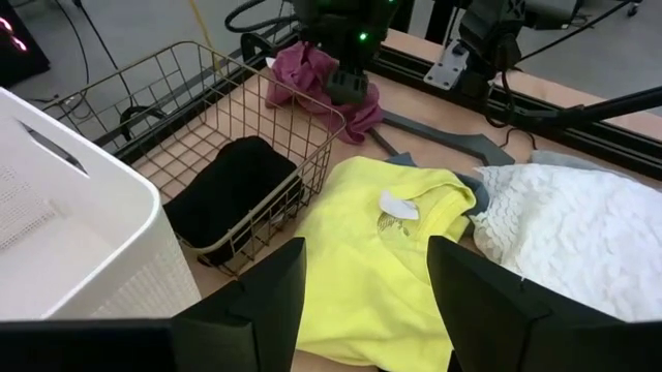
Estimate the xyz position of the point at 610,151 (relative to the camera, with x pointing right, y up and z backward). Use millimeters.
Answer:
(440, 61, -526)

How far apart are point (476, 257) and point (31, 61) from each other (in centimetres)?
284.0

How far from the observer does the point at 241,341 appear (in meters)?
0.053

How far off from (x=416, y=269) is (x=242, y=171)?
211 millimetres

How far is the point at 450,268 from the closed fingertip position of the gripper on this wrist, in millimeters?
30

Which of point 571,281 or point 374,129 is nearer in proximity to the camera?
point 571,281

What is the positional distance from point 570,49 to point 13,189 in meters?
3.250

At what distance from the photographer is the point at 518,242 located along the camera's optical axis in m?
0.359

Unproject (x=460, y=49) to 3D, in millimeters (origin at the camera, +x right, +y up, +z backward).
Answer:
(257, 284, -673)

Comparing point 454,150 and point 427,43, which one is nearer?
point 454,150

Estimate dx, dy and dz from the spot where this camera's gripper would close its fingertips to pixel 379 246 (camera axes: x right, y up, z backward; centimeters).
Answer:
(3.5, -3.7, -22.1)

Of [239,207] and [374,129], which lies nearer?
[239,207]

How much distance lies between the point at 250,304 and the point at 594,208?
42.0 cm

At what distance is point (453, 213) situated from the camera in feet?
1.281

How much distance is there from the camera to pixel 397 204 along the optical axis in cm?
39.1

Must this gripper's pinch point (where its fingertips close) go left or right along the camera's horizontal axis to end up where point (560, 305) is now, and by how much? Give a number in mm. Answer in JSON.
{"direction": "right", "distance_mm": 32}

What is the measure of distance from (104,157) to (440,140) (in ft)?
1.508

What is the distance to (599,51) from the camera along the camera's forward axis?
8.297ft

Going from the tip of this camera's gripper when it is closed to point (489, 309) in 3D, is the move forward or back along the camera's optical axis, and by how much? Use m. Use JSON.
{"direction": "back", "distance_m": 0.039}

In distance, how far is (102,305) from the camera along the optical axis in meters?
0.171

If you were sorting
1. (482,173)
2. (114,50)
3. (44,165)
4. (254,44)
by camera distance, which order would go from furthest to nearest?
(114,50) > (254,44) > (482,173) > (44,165)

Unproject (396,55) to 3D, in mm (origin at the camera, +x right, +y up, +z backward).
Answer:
(126, 268, -666)

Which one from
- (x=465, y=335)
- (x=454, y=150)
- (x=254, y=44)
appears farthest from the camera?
(x=254, y=44)

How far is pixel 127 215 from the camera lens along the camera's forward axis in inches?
9.62

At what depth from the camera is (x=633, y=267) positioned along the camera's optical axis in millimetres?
322

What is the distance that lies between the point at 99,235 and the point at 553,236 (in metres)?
0.483

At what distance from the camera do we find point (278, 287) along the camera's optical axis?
7.2 centimetres
